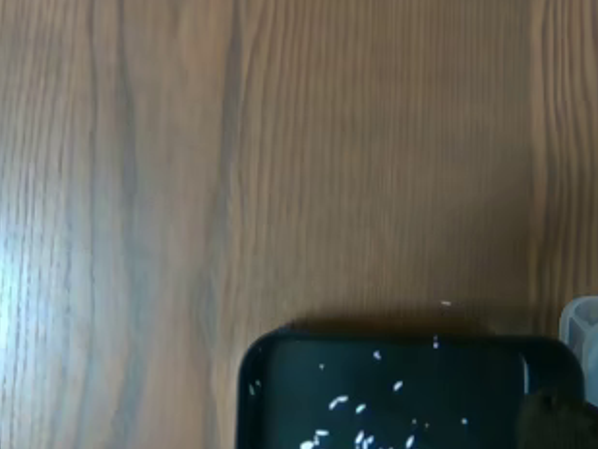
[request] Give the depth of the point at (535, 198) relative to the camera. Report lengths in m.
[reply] approx. 0.403 metres
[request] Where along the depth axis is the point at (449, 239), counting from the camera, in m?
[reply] approx. 0.390 metres
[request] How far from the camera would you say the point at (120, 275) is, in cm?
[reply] approx. 35.2 centimetres
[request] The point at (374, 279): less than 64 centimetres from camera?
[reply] yes
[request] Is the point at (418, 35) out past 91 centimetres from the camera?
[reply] no
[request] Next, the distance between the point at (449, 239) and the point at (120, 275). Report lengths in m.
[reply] approx. 0.197 metres
